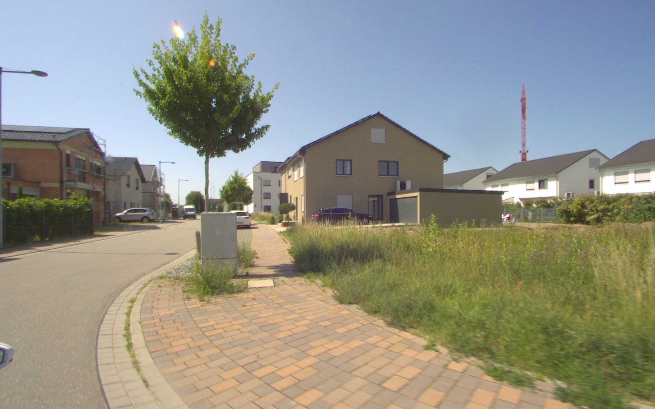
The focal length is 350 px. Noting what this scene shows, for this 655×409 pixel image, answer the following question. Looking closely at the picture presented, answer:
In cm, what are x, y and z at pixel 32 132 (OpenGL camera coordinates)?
(-2191, 514, -2617)

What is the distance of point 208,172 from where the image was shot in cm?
941

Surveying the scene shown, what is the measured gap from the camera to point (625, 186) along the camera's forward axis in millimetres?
39052

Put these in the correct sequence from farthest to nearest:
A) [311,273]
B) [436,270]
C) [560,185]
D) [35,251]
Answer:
[560,185]
[35,251]
[311,273]
[436,270]

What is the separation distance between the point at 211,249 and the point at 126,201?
39320mm

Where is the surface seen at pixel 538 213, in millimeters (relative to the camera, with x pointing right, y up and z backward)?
(21202, -890, -35537)

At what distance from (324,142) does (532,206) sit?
2886 cm

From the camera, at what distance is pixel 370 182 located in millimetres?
30468

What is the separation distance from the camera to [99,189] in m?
29.2

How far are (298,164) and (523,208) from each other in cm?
2437

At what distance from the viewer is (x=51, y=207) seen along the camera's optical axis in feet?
53.9

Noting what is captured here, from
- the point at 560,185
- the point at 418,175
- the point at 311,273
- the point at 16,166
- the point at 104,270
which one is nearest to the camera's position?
the point at 311,273

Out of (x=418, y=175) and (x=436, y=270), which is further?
(x=418, y=175)

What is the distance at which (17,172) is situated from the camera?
77.7ft

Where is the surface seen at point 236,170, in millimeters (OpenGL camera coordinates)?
(-10499, 3733, -40585)

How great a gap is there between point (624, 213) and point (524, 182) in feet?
92.1

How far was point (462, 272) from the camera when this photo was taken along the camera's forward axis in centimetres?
626

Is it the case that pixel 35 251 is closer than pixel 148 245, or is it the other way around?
pixel 35 251

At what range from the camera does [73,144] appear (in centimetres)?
2687

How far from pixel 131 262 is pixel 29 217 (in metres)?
8.56

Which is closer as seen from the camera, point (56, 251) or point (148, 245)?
point (56, 251)

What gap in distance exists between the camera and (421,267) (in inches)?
276

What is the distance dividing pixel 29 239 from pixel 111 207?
2659 cm
